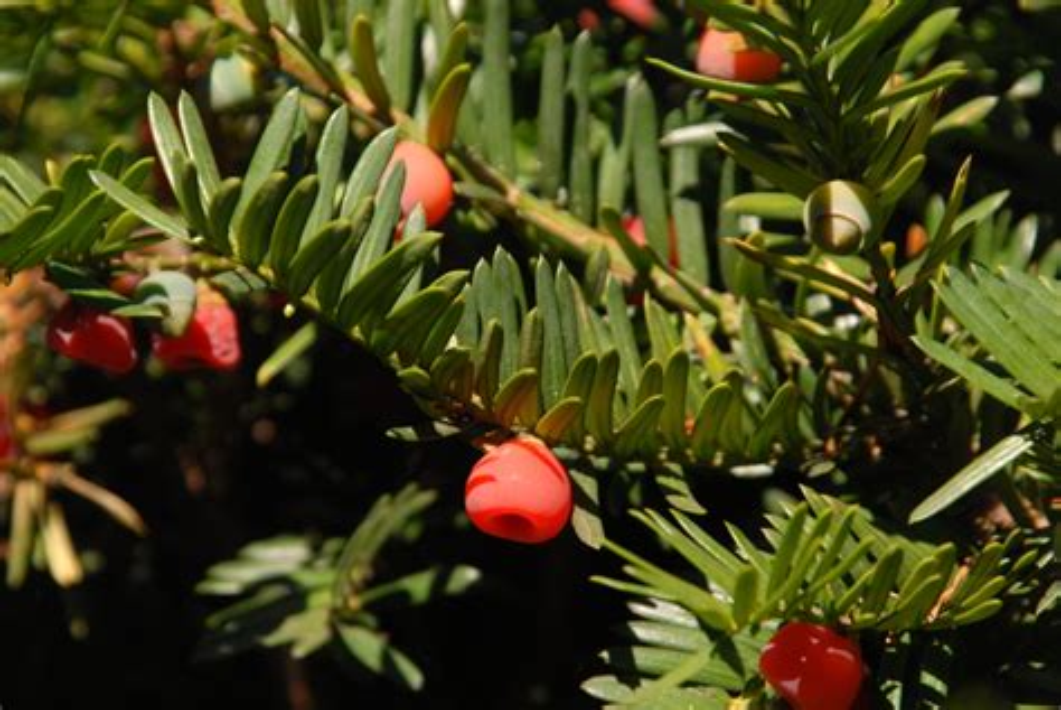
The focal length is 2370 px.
From this photo, how wide is the ripe red fruit seen at (518, 491) (inches)? Tell me briefly.
=> Looks like 0.4 inches.
